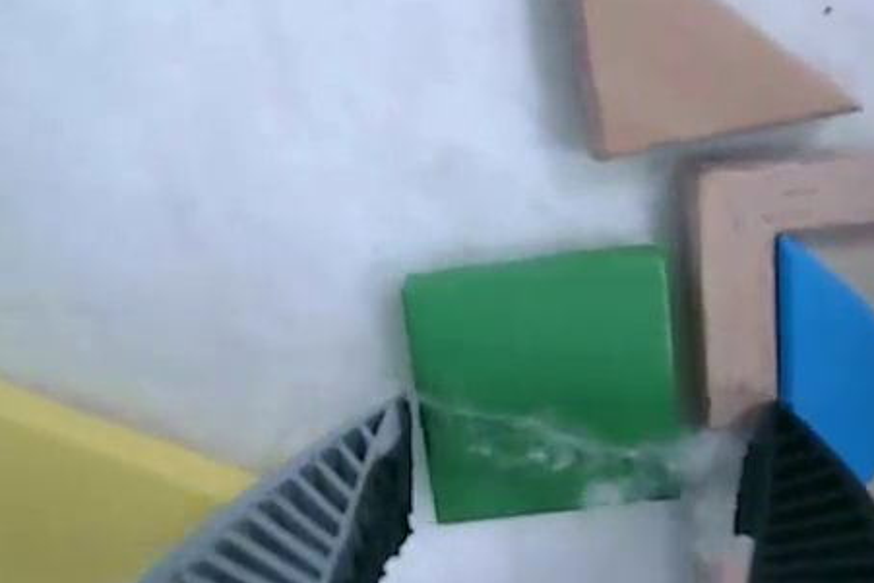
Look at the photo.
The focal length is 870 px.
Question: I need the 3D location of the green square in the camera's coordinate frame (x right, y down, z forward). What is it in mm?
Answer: [11, 10, 116]

